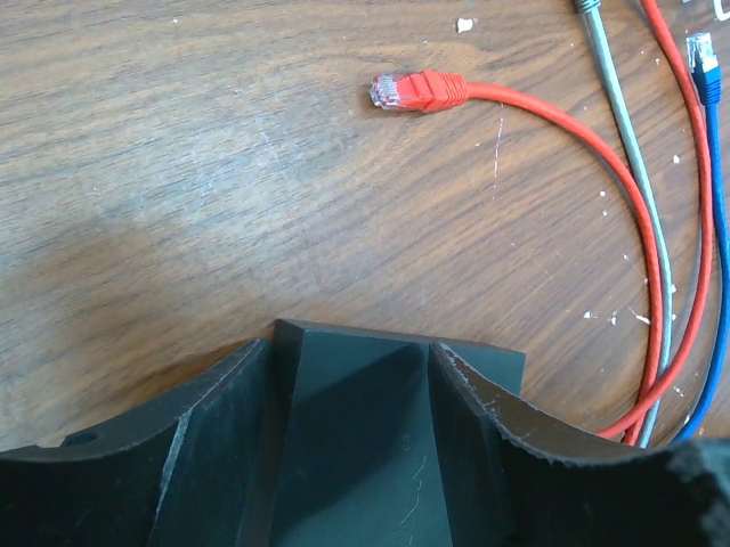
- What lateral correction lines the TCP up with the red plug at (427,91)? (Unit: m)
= 0.03 to the right
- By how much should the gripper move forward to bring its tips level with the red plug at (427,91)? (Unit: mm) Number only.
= 83
